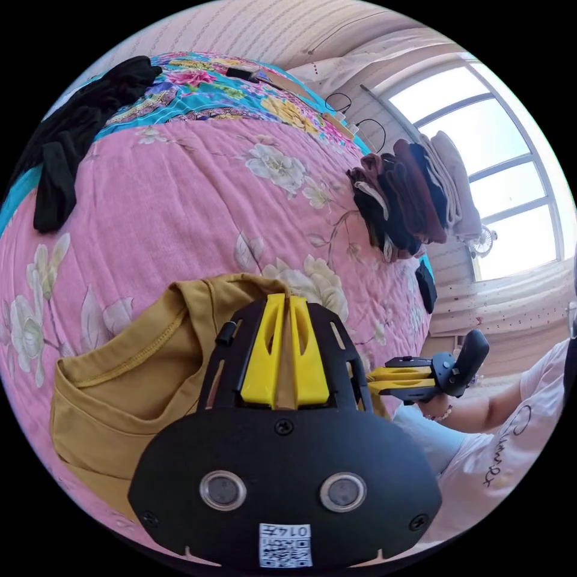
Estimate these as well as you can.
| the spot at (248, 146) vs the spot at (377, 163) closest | the spot at (248, 146) |
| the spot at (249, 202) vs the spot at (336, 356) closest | the spot at (336, 356) |
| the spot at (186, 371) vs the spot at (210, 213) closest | the spot at (186, 371) |
